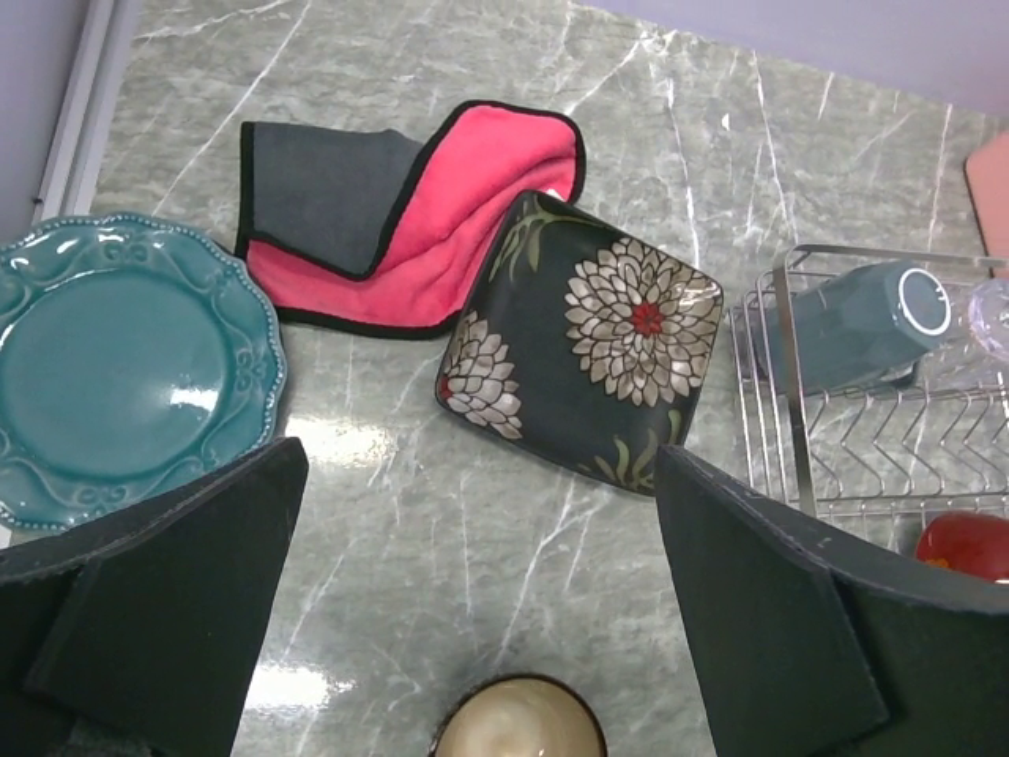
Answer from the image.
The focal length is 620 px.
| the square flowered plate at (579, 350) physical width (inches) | 7.6 |
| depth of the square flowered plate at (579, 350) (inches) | 19.0 |
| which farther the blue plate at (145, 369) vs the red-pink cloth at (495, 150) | red-pink cloth |
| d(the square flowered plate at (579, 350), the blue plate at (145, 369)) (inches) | 12.0 |
